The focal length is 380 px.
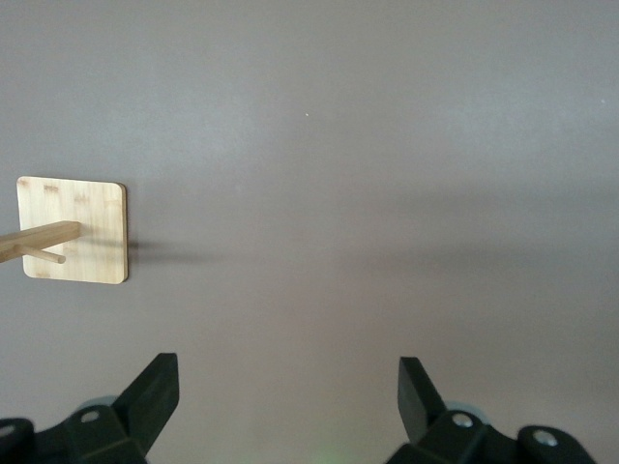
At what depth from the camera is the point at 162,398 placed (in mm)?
138

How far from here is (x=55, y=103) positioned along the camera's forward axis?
1.809ft

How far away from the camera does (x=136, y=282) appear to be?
1.980ft

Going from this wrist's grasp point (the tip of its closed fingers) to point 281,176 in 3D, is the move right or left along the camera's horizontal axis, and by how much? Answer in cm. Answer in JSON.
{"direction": "left", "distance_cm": 3.6}

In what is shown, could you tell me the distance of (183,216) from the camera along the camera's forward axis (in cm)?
58.2

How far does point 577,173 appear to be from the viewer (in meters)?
0.564

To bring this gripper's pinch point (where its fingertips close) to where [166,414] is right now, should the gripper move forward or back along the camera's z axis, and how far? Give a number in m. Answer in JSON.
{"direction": "back", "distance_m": 0.023}

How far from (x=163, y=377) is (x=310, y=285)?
1.530ft

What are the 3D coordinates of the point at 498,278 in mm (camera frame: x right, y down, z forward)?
(298, 68, 596)

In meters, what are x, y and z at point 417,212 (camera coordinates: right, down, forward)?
(0.161, -0.037, 0.577)

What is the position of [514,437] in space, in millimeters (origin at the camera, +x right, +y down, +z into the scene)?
(353, 353, 651)

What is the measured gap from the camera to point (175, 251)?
1.945 ft

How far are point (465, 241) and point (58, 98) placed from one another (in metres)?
0.652

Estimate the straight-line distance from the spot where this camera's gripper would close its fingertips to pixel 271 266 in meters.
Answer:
0.435

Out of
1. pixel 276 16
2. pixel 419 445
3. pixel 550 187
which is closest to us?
pixel 419 445

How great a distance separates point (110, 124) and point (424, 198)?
0.485 metres

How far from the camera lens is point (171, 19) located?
20.80 inches

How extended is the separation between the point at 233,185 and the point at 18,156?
0.330 metres

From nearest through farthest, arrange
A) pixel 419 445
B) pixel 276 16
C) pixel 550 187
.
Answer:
1. pixel 419 445
2. pixel 276 16
3. pixel 550 187

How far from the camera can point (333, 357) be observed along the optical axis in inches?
24.58

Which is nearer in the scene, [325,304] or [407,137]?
[407,137]

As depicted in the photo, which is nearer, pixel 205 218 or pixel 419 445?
pixel 419 445

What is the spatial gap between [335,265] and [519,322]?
12.56 inches

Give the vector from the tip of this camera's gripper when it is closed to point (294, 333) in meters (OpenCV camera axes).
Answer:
(-0.019, 0.099, 0.453)

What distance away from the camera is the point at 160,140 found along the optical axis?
22.07 inches

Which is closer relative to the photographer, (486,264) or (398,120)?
(398,120)

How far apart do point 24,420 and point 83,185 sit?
21.29 inches
